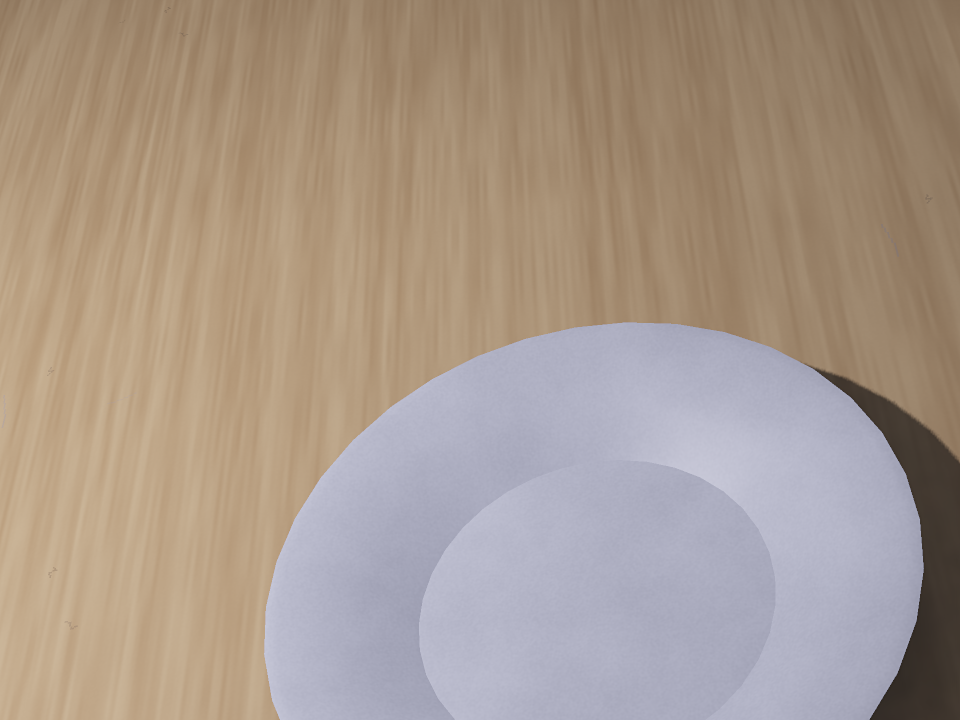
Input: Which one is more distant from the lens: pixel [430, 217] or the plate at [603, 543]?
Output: Pixel [430, 217]
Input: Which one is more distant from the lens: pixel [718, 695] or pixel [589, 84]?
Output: Pixel [589, 84]
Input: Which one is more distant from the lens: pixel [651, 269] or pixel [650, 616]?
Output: Pixel [651, 269]
